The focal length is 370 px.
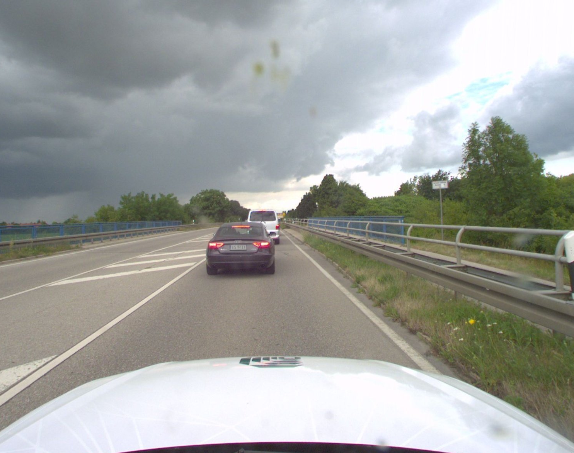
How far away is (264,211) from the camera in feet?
67.3

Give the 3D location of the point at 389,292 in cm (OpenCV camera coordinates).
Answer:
(172, 110, 652)

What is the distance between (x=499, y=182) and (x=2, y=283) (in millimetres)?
14884

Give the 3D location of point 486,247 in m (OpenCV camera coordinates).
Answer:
(2.60, 0.27, 5.10)

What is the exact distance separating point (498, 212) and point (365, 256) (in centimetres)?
569

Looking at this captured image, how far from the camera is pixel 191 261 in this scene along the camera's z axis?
1310 centimetres

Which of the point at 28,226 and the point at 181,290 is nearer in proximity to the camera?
the point at 181,290

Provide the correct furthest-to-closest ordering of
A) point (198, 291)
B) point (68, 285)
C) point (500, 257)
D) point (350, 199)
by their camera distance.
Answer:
point (350, 199)
point (500, 257)
point (68, 285)
point (198, 291)

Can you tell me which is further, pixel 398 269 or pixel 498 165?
pixel 498 165

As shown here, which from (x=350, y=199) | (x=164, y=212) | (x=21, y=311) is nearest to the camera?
(x=21, y=311)

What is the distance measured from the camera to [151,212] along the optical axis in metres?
45.4

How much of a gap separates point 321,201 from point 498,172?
40.8 m

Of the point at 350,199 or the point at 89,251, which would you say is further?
the point at 350,199

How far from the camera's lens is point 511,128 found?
45.9 ft

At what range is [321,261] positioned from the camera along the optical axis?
12822mm

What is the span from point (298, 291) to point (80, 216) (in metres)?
44.3

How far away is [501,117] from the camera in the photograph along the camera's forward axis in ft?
46.1

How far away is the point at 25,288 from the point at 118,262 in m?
4.64

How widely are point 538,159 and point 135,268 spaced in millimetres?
15191

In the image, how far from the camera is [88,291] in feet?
25.2

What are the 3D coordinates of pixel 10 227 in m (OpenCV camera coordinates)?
(-12.06, 0.06, 15.59)

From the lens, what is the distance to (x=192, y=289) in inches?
313

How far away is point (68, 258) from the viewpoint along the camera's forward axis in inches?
564
